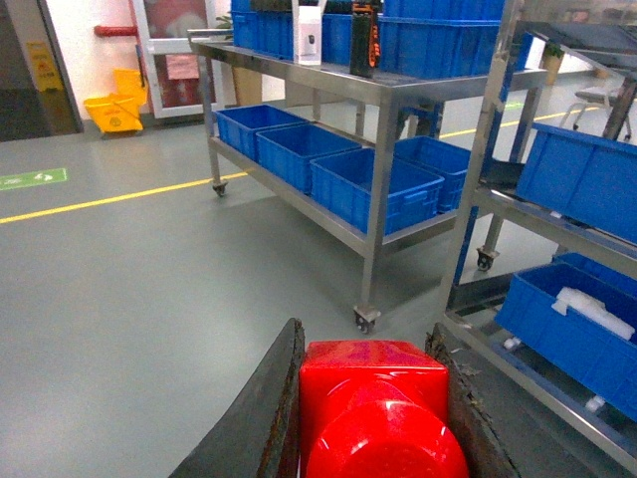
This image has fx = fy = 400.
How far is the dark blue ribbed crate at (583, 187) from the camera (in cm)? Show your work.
Actual size ≈ 17.5 cm
Opposite edges: (575, 218), (597, 137)
Size in the image = √((597 − 575)² + (218 − 137)²) = 84 px
Distance = focal length × actual size ÷ size in the image = 400 × 17.5 ÷ 84 = 83.3 cm
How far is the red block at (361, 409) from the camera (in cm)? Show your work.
Actual size ≈ 3.0 cm
Opposite edges: (301, 409), (446, 409)
Size in the image = 446 − 301 = 145 px
Distance = focal length × actual size ÷ size in the image = 400 × 3.0 ÷ 145 = 8.3 cm
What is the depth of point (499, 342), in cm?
125.8
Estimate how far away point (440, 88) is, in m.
1.172
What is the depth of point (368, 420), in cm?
7.0
